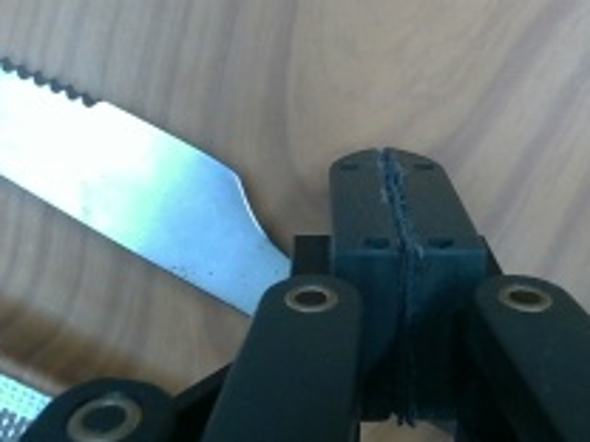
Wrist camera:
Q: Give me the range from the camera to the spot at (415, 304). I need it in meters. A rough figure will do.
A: Close to 0.08 meters.
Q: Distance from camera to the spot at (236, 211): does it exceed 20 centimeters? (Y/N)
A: N
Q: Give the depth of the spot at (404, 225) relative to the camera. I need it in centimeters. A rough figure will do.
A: It's roughly 8 centimeters from the lens.
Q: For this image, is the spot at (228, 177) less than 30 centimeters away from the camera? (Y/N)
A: Y
